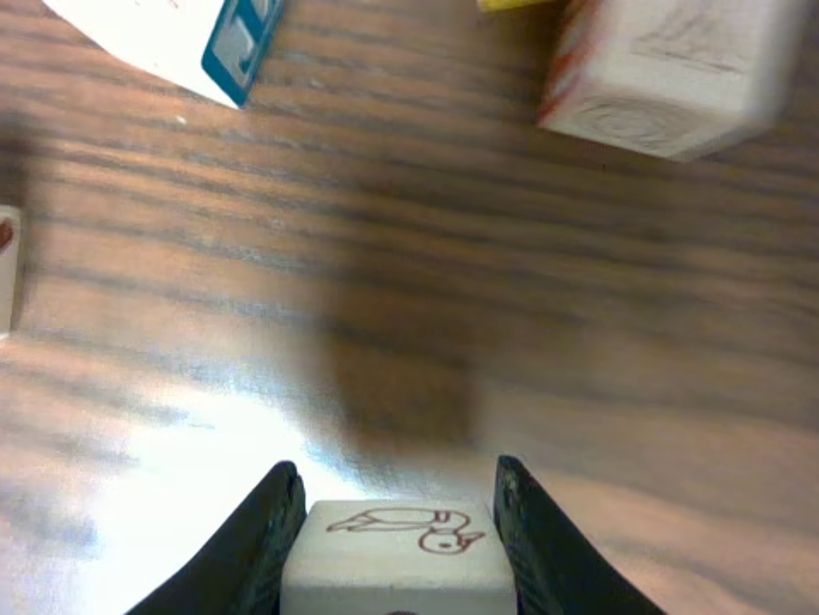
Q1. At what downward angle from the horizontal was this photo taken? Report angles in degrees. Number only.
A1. 85

